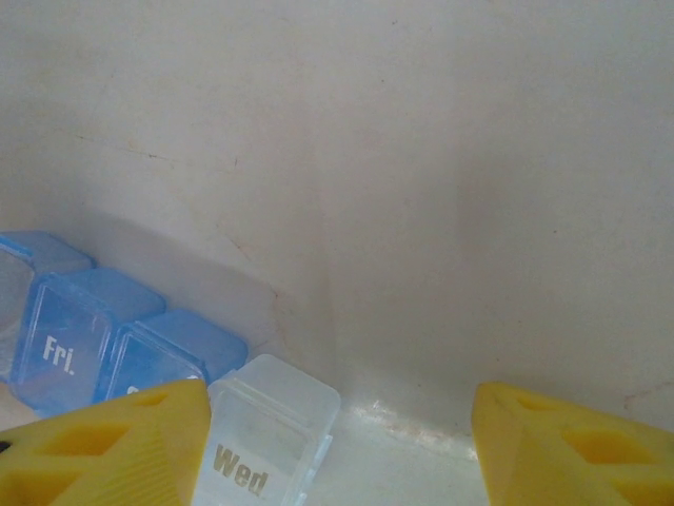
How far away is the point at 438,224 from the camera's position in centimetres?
9.6

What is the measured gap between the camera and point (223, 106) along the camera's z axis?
4.32 inches

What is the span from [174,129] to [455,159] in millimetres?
77

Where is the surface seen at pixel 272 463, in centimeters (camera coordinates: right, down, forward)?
(-1.5, 4.9, 9.6)

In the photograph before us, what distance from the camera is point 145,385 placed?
10.3 centimetres

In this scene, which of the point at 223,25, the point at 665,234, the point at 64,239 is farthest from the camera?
the point at 64,239

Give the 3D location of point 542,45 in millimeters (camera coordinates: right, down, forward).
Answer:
(44, -43, 86)

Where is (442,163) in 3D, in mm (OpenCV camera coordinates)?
(25, -20, 95)

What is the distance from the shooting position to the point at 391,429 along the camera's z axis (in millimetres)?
106

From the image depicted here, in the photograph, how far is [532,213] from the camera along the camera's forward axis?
9.0 centimetres

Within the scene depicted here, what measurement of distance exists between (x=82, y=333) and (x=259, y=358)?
46 mm

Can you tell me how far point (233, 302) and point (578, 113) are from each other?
0.311 feet

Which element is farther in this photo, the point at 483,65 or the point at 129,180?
the point at 129,180

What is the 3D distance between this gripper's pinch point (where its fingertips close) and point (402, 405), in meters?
0.02

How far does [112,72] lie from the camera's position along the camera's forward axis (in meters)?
0.12

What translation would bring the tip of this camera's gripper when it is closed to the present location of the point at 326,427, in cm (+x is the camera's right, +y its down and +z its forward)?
(-0.3, 0.9, 0.6)

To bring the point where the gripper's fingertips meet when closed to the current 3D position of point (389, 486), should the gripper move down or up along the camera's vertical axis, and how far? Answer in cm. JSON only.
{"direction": "down", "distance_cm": 2.8}

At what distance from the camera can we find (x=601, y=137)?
85 mm

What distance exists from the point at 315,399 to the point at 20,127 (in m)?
0.13

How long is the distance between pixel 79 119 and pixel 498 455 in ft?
0.47

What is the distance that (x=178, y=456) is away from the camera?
7.8 centimetres

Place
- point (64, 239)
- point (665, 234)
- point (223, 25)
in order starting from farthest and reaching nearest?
1. point (64, 239)
2. point (223, 25)
3. point (665, 234)

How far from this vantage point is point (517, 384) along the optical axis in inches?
3.75

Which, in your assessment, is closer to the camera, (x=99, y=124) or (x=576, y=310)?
(x=576, y=310)

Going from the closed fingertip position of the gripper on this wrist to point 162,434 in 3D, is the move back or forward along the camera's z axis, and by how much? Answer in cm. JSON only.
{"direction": "back", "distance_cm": 2.2}

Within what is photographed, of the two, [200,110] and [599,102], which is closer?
[599,102]
